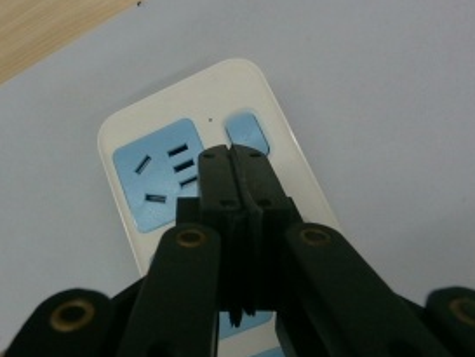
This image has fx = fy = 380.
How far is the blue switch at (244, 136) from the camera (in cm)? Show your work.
True size ~ 1.1 cm
Opposite edges: (233, 142), (260, 130)
Apparent size = sqrt((260 - 233)**2 + (142 - 130)**2) = 30 px
Depth = focal length * true size / apparent size = 380 * 1.1 / 30 = 13.9 cm
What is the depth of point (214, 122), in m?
0.14
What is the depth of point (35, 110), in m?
0.20
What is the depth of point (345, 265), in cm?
6.4
